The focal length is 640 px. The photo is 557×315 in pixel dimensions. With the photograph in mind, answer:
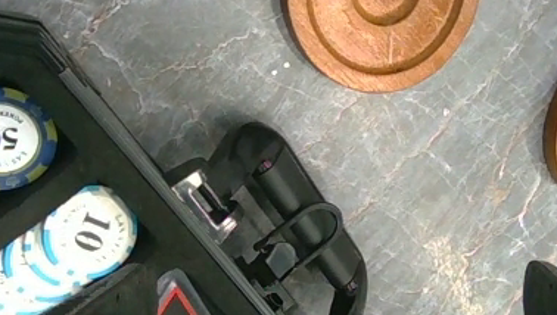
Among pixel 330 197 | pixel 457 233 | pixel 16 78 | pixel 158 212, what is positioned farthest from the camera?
pixel 457 233

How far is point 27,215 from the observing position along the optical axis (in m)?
0.26

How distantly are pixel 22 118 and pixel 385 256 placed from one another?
222 millimetres

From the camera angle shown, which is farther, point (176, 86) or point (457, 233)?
point (457, 233)

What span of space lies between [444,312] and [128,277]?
0.33 metres

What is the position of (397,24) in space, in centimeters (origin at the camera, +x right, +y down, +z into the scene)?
(6.2, -6.9, 33.1)

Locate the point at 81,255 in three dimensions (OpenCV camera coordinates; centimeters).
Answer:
(-8.1, 4.1, 27.4)

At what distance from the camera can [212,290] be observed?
0.29 metres

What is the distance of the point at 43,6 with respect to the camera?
0.28 metres

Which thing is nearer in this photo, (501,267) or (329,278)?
(329,278)

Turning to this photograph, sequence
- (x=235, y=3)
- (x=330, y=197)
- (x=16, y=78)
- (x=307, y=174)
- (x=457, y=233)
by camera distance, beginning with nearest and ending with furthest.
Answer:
1. (x=16, y=78)
2. (x=235, y=3)
3. (x=307, y=174)
4. (x=330, y=197)
5. (x=457, y=233)

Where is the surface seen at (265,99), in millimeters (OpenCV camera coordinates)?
(-5, -29, 328)

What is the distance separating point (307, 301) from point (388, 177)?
8.6 cm

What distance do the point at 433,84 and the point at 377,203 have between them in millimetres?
76

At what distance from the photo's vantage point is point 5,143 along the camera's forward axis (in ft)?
0.84

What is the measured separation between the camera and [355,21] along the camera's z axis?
322 mm

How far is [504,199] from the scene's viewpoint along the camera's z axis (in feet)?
1.33

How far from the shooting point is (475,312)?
1.416 ft

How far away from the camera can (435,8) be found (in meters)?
0.33

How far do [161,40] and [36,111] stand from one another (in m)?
0.07

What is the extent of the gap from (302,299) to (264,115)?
10.9 cm

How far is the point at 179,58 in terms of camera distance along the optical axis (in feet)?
1.01

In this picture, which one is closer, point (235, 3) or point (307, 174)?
point (235, 3)
